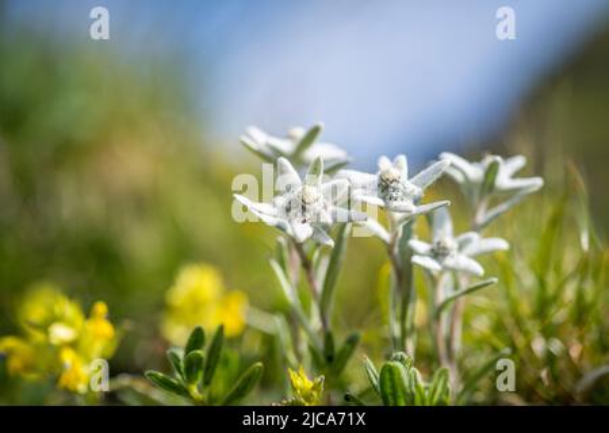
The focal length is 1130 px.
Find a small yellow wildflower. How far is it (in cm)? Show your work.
Location: (202, 305)
Edge pixels: (165, 309), (246, 299)
Size in pixels = sqrt((246 - 165)^2 + (309 - 299)^2) = 82 px
Actual size ≈ 3.5 cm
Distance = focal length * actual size / size in pixels = 1130 * 3.5 / 82 = 48.2 cm
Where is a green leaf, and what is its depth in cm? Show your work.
Location: (333, 269)
Edge pixels: (324, 314), (345, 223)
Size in pixels = sqrt((345 - 324)^2 + (314 - 223)^2) = 93 px
Actual size ≈ 3.2 cm
Distance = focal length * actual size / size in pixels = 1130 * 3.2 / 93 = 38.9 cm
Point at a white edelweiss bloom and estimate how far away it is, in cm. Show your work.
Location: (305, 203)
Edge pixels: (234, 196), (364, 214)
Size in pixels = sqrt((364 - 234)^2 + (214 - 196)^2) = 131 px
Actual size ≈ 4.1 cm
Distance = focal length * actual size / size in pixels = 1130 * 4.1 / 131 = 35.4 cm
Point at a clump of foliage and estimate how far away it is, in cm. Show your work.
Location: (202, 371)
Edge pixels: (148, 371), (257, 380)
Size in pixels = sqrt((257 - 148)^2 + (380 - 371)^2) = 109 px
Actual size ≈ 3.6 cm
Distance = focal length * actual size / size in pixels = 1130 * 3.6 / 109 = 37.3 cm
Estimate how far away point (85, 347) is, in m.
0.41
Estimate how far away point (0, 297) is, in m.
0.58
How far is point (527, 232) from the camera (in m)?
0.49
